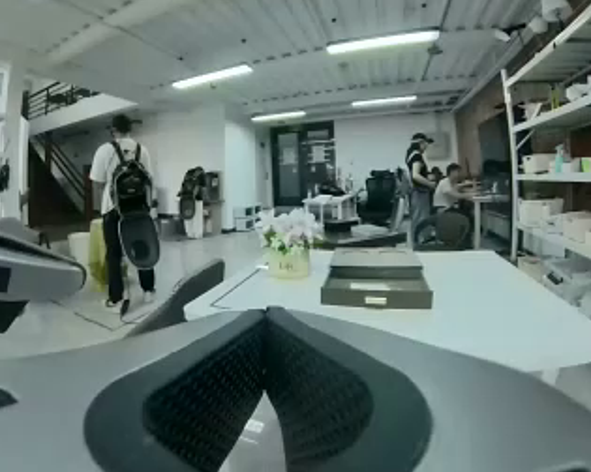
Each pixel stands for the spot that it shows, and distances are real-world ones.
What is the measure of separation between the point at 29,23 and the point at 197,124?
11.452 feet

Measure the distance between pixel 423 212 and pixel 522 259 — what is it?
1354mm

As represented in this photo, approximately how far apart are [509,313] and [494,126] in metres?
3.339

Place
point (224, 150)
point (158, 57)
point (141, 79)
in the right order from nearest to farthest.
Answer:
point (158, 57) → point (141, 79) → point (224, 150)

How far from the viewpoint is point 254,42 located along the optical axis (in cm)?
301.1

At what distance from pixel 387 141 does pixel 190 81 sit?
3.976 m

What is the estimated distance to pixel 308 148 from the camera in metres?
5.499

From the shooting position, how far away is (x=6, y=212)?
7.724 feet

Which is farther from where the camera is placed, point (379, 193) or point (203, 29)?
point (379, 193)

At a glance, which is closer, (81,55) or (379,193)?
(81,55)

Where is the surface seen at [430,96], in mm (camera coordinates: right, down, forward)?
(2788, -2672, 5002)

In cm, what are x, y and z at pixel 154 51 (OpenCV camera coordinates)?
(-182.1, -234.3, 287.8)

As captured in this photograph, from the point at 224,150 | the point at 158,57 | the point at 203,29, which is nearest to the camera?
the point at 203,29

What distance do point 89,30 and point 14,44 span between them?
1120 millimetres

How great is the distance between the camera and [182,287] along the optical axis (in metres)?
0.685

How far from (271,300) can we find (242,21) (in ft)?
10.228

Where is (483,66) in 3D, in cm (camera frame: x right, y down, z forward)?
(329.8, -268.9, 384.8)

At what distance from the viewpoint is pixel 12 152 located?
2279 millimetres

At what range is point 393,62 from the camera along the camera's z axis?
3.894m

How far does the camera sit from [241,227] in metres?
5.612

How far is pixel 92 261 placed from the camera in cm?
242.8

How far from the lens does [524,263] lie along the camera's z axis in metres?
2.140
